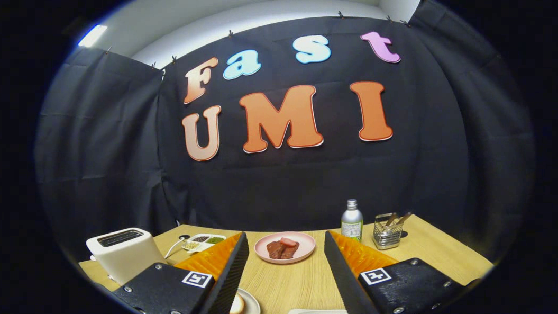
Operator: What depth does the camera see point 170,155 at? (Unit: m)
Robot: 0.986
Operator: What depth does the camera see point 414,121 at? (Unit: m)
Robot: 0.601
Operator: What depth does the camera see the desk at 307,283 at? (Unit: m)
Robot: 0.297
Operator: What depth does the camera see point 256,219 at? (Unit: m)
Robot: 0.781
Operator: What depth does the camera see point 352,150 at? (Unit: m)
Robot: 0.673
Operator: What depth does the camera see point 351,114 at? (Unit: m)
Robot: 0.682
